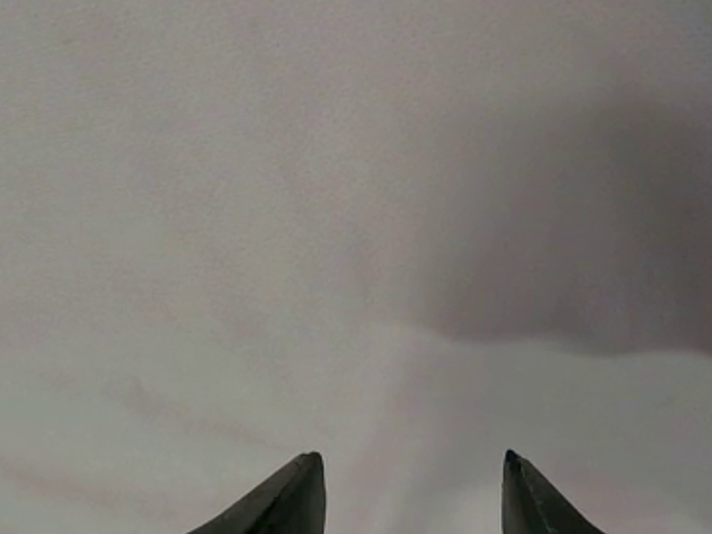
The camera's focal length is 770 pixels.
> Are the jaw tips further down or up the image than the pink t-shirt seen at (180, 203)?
down
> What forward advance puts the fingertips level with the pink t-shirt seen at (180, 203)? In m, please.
0.054 m
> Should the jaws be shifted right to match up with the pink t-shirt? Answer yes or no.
no
